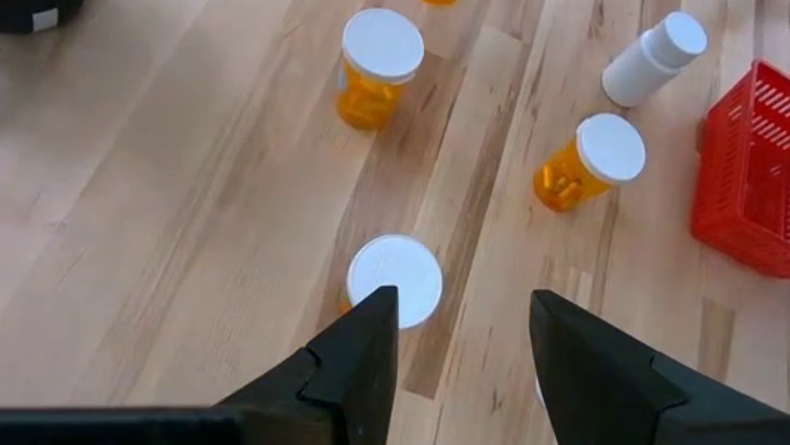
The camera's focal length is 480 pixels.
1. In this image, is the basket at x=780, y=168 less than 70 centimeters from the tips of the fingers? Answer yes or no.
yes
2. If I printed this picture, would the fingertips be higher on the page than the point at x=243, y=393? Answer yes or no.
yes
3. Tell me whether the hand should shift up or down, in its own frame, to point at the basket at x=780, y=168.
down
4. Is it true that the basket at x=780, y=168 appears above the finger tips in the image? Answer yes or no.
yes
